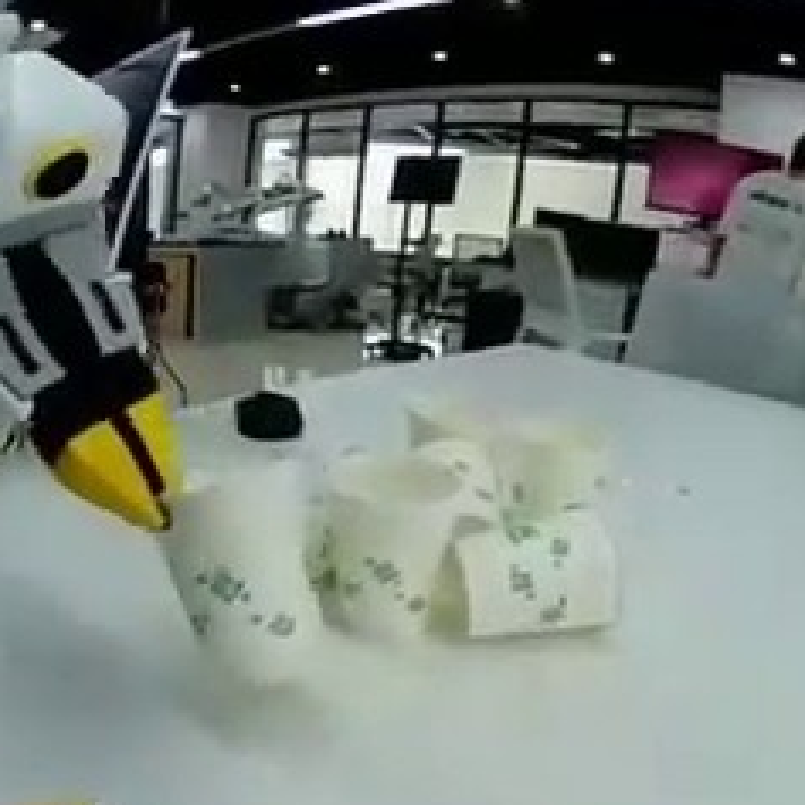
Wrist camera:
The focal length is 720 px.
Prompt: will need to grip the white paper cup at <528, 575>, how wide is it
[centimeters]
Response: 5.9 centimeters.

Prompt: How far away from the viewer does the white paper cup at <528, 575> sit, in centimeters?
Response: 36.8 centimeters.

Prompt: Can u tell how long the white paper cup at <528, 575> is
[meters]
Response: 0.089 meters.

